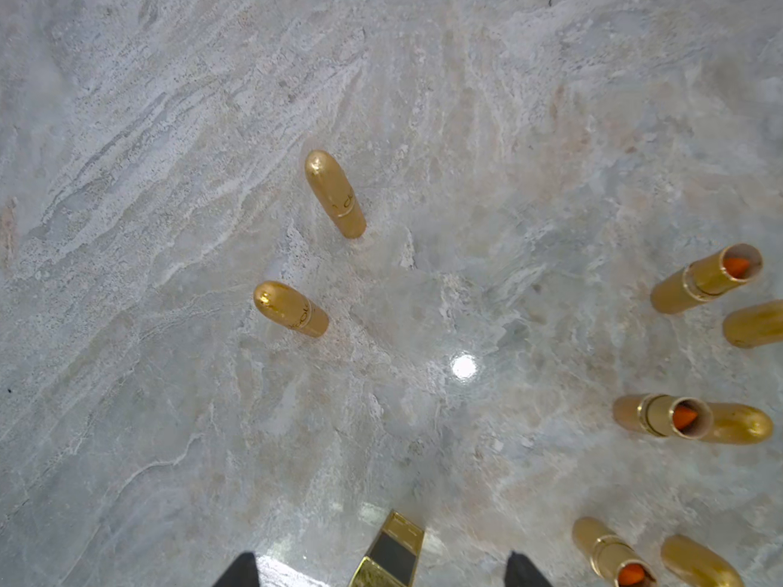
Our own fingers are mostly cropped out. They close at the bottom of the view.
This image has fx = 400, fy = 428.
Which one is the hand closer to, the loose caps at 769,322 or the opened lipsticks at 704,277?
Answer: the opened lipsticks
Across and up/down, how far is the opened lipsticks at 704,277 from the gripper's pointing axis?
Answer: right by 14.3 cm; up by 3.2 cm
